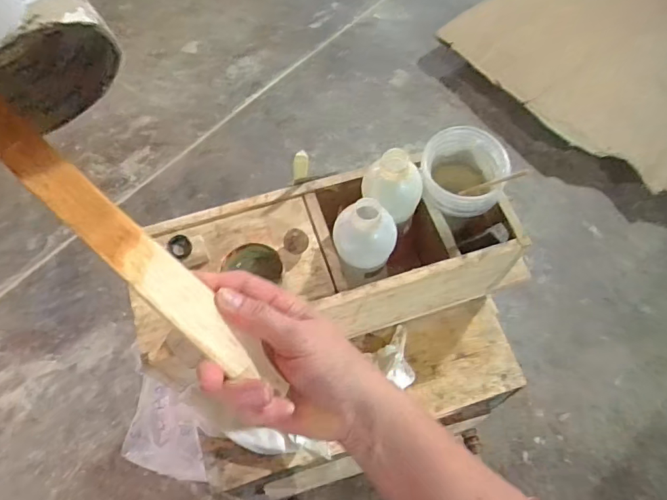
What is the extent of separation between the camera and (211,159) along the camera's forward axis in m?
1.597

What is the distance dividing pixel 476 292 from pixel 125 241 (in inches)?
23.84

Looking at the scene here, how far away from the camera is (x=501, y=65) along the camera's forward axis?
1.517m

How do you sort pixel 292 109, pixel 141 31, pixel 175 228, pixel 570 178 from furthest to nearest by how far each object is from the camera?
pixel 141 31 > pixel 292 109 > pixel 570 178 > pixel 175 228

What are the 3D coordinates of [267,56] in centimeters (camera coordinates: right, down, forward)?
(-23.6, -69.2, 174.3)

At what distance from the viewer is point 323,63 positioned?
1700 millimetres

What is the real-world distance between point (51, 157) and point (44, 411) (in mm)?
1296

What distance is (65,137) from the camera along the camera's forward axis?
5.538 ft

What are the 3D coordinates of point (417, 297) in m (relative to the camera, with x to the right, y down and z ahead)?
(0.120, 0.068, 0.697)

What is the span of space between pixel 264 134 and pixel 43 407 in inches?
39.98

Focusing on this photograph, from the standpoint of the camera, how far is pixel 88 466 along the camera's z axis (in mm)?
1233

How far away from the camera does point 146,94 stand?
1.716 metres

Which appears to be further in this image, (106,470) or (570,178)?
(570,178)

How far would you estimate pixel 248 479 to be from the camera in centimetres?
71.1

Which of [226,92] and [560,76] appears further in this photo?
[226,92]

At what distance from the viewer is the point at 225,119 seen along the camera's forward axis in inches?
65.30

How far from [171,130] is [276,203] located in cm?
112.9

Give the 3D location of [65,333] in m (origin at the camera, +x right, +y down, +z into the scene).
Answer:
(-0.748, 0.234, 1.362)

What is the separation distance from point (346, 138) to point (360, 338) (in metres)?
0.865

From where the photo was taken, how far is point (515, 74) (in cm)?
150.4

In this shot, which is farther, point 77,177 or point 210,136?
point 210,136

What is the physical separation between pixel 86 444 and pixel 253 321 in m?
1.217

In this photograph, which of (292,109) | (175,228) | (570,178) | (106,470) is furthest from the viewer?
(292,109)
